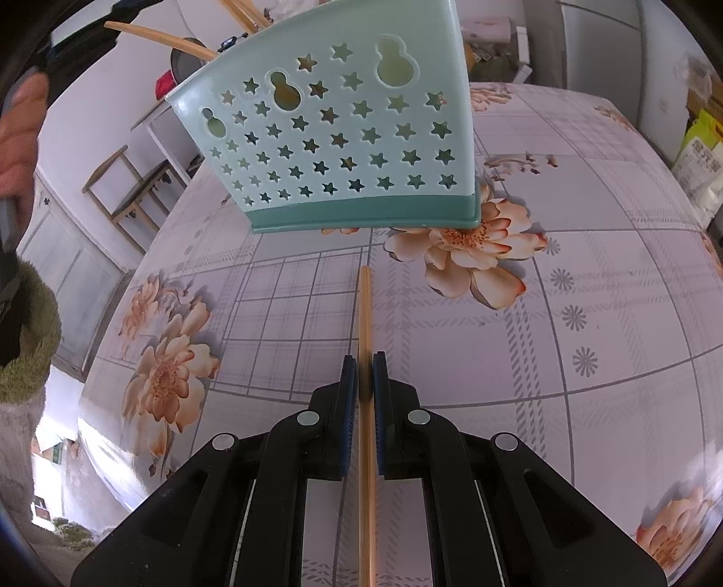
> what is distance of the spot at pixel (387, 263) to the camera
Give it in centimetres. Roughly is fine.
~16 cm
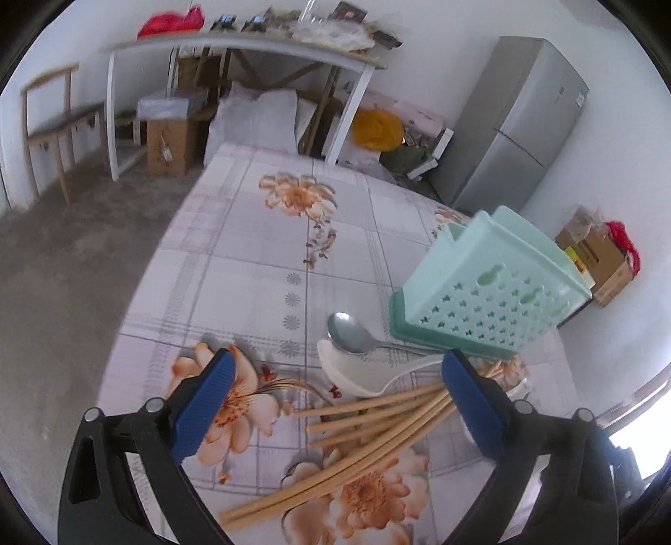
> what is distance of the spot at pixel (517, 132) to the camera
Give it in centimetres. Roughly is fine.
~114 cm
